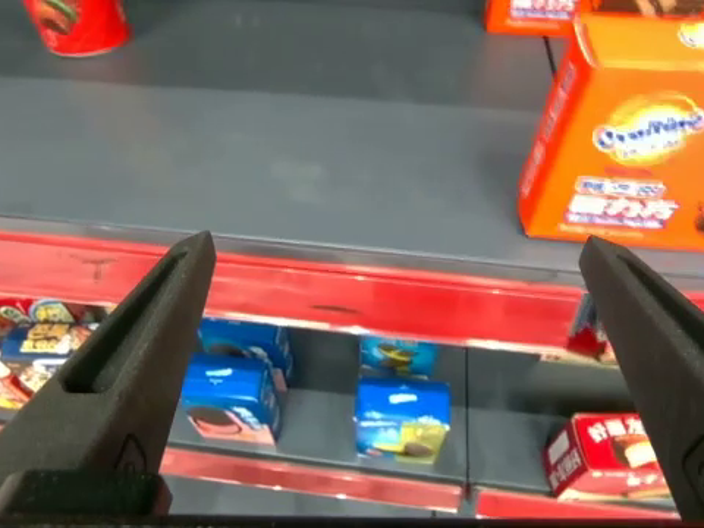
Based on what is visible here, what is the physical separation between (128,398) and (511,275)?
182mm

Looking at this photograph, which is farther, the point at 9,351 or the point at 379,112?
the point at 9,351

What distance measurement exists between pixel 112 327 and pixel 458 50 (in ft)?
1.073

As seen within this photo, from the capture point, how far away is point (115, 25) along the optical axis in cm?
34.3

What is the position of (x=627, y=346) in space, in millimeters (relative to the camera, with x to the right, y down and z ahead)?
(59, 18, 101)

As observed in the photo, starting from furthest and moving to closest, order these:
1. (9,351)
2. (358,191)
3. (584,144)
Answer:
(9,351) > (358,191) > (584,144)

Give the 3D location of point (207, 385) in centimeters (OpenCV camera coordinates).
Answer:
(-13.1, 11.0, 43.8)

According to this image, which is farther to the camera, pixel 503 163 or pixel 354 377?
pixel 354 377

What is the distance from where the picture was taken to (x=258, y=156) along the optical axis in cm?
27.5

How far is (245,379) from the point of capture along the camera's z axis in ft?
1.434

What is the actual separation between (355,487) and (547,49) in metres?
0.465

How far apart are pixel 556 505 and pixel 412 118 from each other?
17.34 inches

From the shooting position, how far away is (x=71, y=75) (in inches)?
12.91

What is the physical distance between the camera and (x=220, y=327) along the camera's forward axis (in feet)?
1.591

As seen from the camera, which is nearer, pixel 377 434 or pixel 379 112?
pixel 379 112

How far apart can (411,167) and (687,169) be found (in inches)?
5.11

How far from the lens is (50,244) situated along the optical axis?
238 millimetres

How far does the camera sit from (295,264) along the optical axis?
0.755ft

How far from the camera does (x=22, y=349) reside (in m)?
0.452

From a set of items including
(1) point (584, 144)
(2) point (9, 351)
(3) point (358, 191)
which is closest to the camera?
(1) point (584, 144)

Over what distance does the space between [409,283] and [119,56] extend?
0.899 ft

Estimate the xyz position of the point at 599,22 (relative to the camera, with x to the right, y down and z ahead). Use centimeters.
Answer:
(9.3, -9.1, 17.7)

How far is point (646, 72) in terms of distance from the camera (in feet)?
0.531
